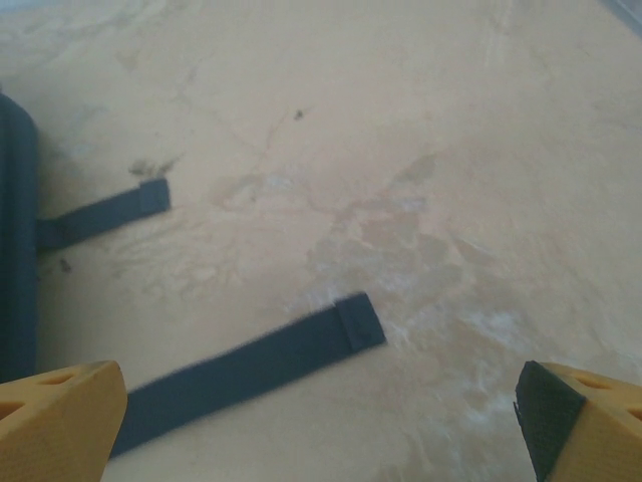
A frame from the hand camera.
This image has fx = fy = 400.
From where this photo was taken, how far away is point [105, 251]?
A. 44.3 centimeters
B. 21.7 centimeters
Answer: B
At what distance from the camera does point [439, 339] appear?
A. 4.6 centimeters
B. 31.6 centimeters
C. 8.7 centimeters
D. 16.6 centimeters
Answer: D
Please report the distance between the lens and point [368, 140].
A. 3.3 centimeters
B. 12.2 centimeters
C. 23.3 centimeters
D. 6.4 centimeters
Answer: C
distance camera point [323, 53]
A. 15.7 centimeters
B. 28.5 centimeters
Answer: B
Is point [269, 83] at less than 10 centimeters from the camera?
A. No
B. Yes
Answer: A
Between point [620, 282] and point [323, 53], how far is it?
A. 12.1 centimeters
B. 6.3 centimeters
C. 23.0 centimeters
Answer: C
